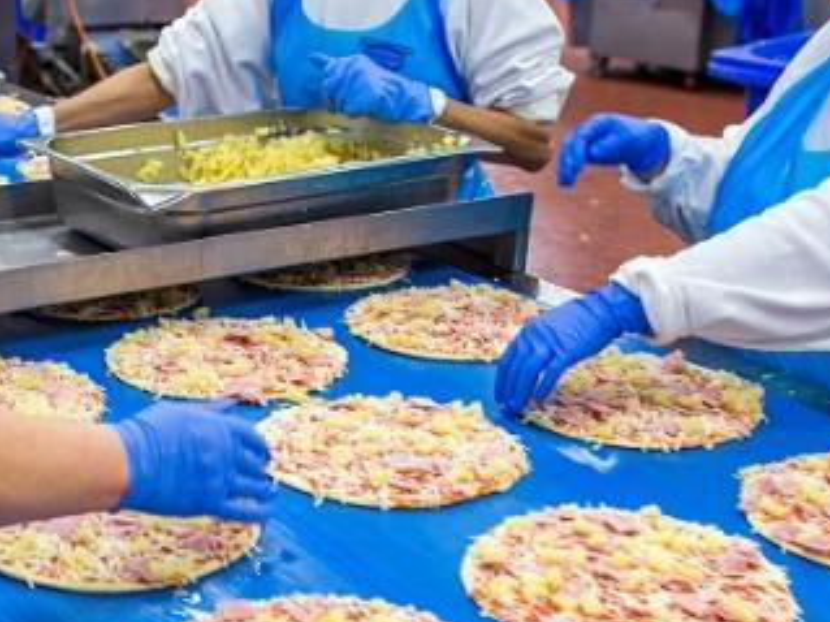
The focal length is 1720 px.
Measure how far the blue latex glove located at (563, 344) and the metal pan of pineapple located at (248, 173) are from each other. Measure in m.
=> 0.51
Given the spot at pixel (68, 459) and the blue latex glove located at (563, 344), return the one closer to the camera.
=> spot at pixel (68, 459)
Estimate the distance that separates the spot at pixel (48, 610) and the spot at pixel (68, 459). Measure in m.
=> 0.19
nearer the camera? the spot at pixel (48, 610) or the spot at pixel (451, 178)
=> spot at pixel (48, 610)
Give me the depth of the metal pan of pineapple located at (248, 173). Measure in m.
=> 1.97
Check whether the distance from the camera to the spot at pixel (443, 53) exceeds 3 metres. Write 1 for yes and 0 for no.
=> 0
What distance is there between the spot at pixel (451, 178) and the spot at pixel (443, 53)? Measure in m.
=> 0.29
